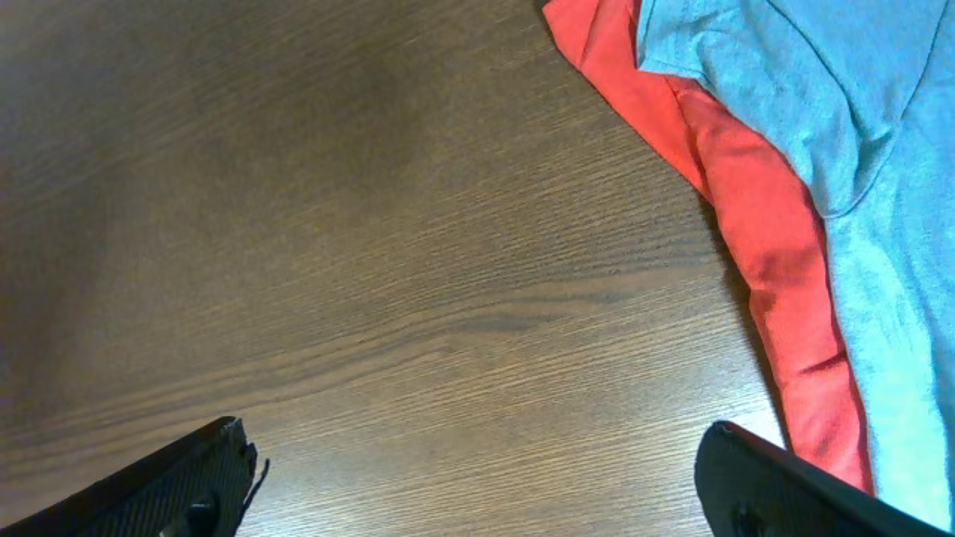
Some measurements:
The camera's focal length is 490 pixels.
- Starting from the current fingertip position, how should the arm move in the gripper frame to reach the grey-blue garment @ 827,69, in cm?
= 15.2 right, 6.3 up and 15.3 forward
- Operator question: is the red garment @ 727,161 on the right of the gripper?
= yes
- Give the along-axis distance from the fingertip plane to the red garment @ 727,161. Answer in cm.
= 15.4
